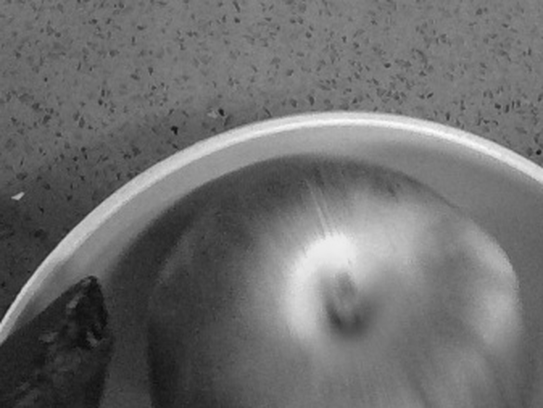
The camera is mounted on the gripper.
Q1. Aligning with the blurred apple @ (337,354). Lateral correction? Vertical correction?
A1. left by 0.2 inches / down by 0.2 inches

